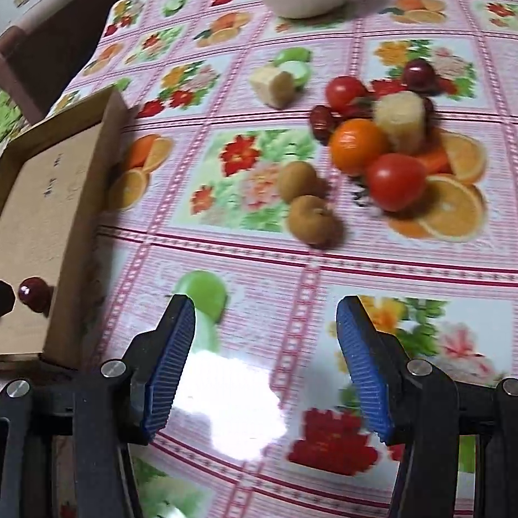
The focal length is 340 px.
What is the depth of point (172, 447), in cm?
14.5
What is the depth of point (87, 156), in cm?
33.0
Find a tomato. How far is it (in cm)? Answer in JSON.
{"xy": [393, 177], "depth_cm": 16.8}
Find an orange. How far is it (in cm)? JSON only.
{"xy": [357, 142], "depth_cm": 18.7}
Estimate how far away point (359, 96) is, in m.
0.218
